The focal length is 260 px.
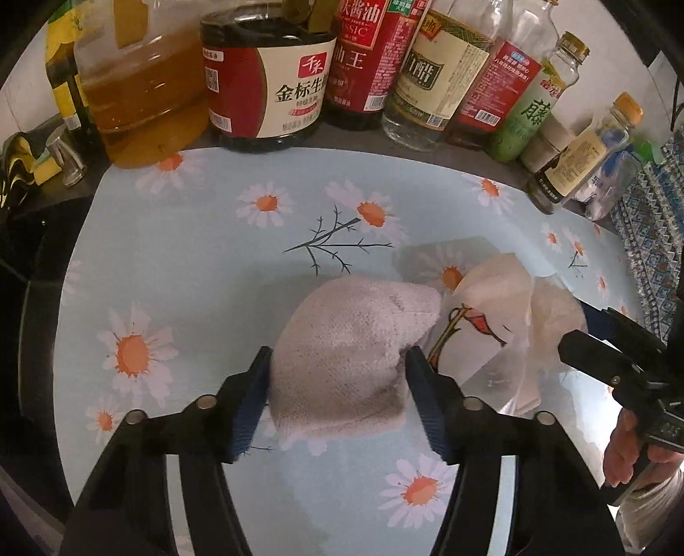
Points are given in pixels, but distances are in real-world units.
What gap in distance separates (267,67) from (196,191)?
101mm

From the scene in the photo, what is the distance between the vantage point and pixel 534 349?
114mm

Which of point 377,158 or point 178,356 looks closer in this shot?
point 178,356

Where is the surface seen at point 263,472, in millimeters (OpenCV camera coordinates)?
(-44, 102, 113)

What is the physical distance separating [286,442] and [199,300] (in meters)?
0.095

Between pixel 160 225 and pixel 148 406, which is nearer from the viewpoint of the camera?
pixel 148 406

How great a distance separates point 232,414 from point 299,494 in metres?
0.088

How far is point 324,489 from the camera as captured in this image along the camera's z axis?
4.54 inches

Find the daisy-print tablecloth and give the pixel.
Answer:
(193, 257)

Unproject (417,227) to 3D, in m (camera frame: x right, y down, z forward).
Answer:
(0.055, -0.043, 0.189)

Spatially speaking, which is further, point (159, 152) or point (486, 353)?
point (159, 152)

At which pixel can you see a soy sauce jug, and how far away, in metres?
(265, 73), 0.119 metres

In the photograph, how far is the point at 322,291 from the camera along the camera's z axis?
0.114m

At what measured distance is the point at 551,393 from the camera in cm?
16.5

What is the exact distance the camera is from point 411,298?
0.121 meters

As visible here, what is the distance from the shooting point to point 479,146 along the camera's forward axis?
24.5 centimetres

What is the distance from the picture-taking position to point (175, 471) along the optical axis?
100mm

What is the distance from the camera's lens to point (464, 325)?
11.5 cm

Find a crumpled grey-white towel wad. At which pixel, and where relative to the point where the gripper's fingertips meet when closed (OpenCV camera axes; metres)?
[355, 342], offset (0.005, -0.013, -0.032)

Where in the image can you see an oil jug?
(137, 77)

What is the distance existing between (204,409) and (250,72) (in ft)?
0.586
